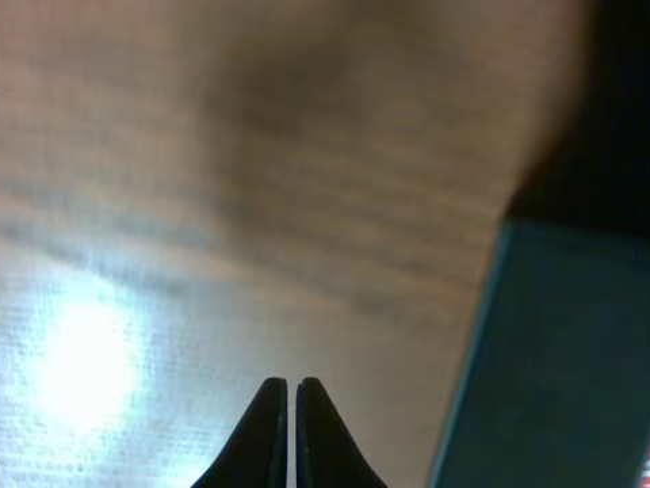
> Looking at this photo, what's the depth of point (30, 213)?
5.7 inches
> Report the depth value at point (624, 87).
7.6 inches
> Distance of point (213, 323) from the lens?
6.6 inches
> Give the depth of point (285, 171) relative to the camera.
6.4 inches
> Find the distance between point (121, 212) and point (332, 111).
3.4 inches
